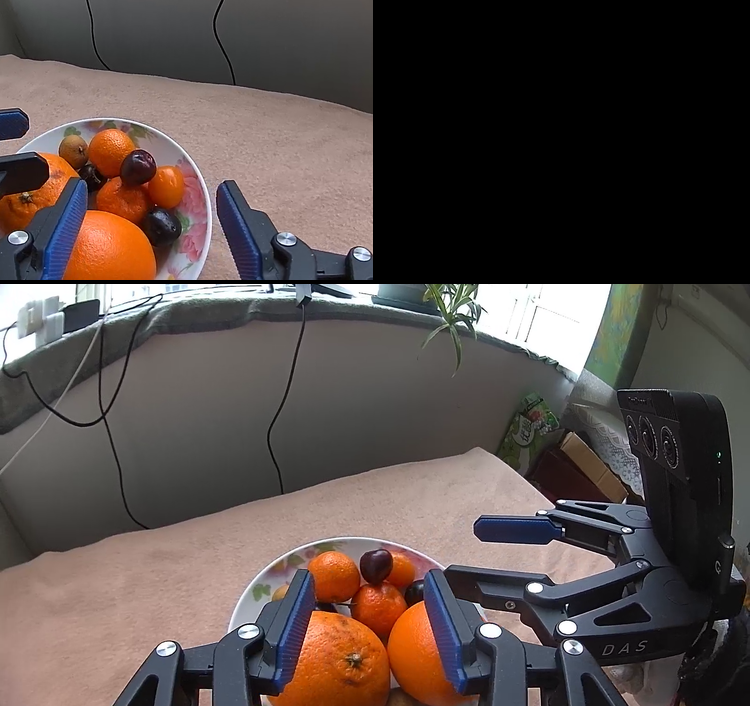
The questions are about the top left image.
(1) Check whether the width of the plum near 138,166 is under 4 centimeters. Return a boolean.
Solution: True
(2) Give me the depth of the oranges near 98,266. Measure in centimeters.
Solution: 11.2 centimeters.
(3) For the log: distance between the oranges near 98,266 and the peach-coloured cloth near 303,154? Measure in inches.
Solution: 7.4 inches.
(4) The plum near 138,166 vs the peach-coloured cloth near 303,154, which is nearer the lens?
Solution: The plum.
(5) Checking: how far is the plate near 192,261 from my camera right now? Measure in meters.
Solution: 0.143 meters.
